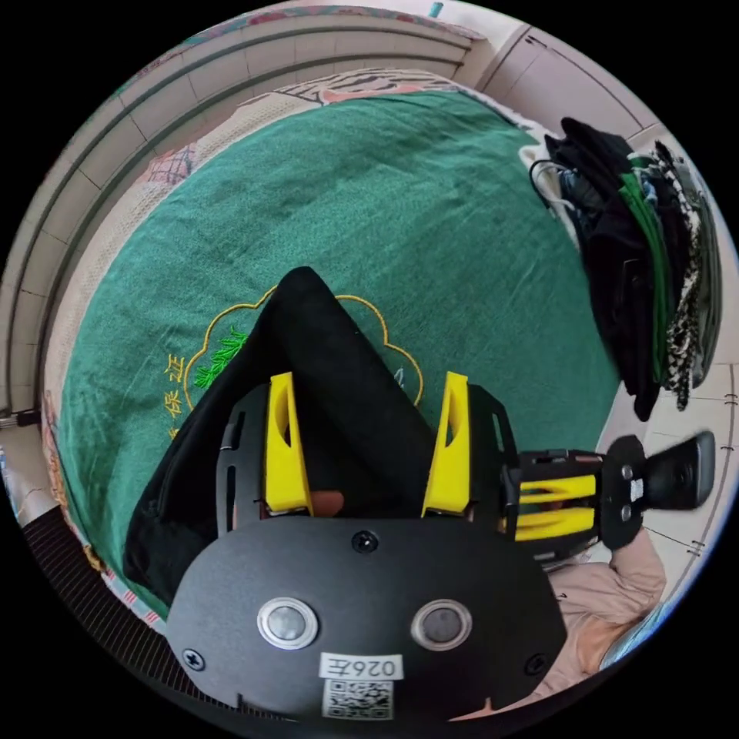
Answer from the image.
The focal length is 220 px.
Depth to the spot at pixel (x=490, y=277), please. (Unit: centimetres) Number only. 23.1
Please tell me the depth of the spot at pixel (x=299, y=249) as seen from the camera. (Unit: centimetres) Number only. 20.2
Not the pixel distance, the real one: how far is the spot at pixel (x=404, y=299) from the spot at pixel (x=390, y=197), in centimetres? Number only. 13.9
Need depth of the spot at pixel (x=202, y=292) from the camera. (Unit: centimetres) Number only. 18.7
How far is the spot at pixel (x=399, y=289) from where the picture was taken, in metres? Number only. 0.217
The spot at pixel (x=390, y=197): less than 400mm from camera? yep
